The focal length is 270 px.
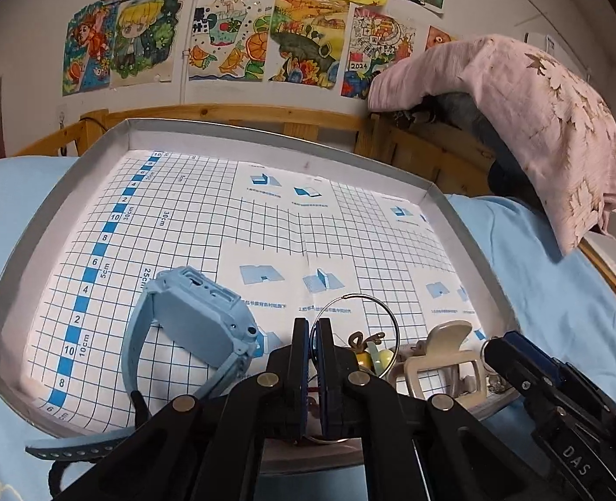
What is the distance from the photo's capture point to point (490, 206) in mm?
328

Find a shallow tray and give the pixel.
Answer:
(30, 232)

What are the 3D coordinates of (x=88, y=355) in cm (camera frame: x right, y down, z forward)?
(-11.4, 5.3, 9.7)

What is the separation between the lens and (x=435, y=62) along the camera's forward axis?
18.68 inches

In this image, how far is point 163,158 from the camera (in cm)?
21.4

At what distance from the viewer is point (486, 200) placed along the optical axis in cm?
36.8

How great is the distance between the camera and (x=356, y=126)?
89.3 cm

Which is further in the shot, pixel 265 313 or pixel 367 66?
pixel 367 66

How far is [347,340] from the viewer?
148mm

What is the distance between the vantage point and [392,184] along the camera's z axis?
284 mm

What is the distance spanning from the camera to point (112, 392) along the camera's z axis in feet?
0.299

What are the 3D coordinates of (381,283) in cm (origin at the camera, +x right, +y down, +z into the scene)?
(5.3, 2.4, 18.9)

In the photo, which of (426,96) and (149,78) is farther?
(149,78)

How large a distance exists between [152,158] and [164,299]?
0.572ft

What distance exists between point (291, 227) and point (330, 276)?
49 millimetres

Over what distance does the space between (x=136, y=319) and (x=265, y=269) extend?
0.293 feet

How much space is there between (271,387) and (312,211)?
0.546 feet

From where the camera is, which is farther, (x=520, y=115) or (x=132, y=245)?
(x=520, y=115)
